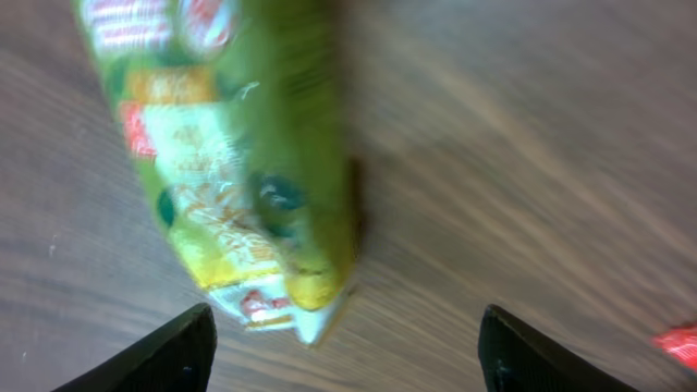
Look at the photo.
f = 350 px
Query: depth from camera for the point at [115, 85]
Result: 96 mm.
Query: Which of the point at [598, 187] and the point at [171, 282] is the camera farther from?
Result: The point at [171, 282].
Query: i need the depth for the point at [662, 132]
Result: 137 mm.
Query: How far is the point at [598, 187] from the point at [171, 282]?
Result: 199 mm.
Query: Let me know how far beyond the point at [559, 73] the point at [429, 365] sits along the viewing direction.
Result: 69 mm.
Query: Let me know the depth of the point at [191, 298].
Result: 176 mm.
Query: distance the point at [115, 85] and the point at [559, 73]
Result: 145 mm.
